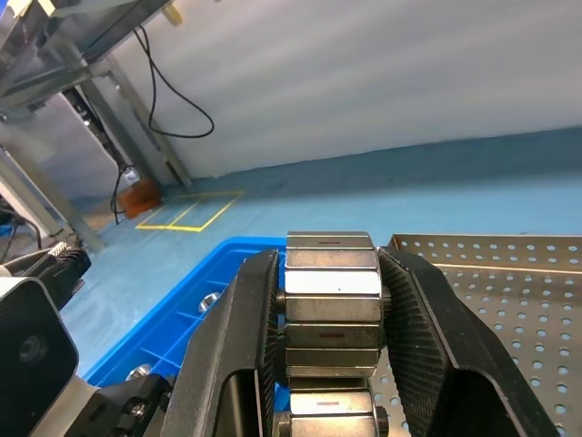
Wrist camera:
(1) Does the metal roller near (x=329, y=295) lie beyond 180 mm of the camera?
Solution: no
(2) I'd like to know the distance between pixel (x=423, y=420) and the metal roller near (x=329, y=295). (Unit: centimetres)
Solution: 2.9 cm
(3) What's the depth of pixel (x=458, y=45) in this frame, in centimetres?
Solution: 50.2 cm
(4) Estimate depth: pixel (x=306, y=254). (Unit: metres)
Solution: 0.090 m
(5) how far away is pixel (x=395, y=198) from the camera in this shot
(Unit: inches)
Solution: 20.4 in
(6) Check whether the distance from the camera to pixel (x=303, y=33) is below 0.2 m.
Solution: no
